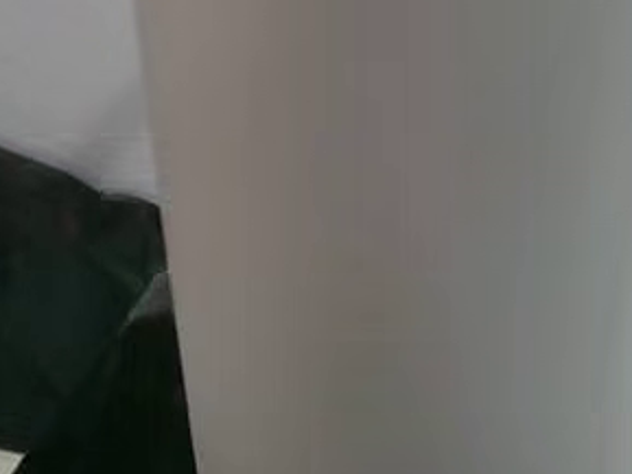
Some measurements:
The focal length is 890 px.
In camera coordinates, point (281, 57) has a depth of 51 millimeters.
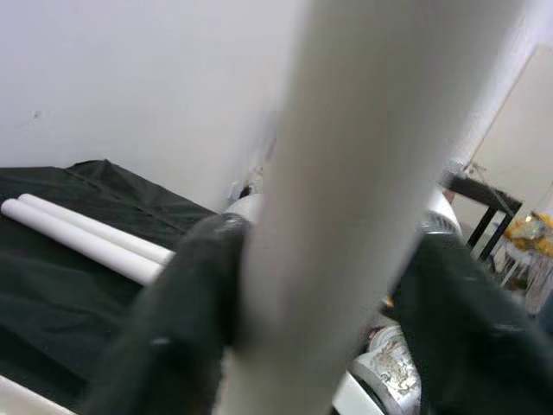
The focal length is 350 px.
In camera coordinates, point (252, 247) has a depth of 69 millimeters.
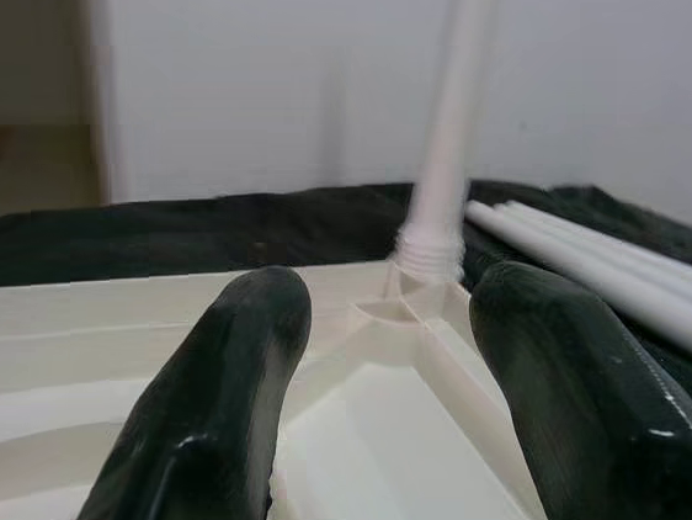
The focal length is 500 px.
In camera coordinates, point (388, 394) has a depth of 296 millimeters.
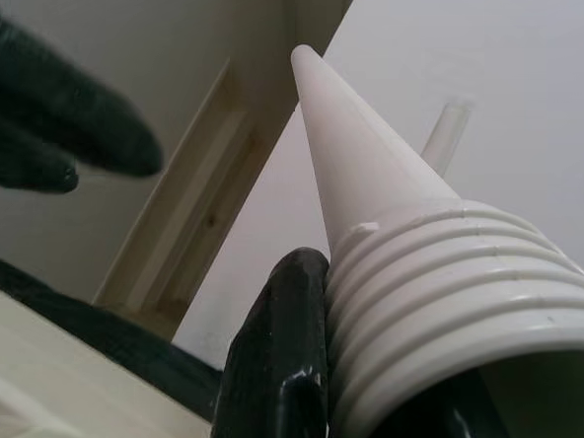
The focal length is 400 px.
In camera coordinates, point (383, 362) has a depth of 57 millimeters.
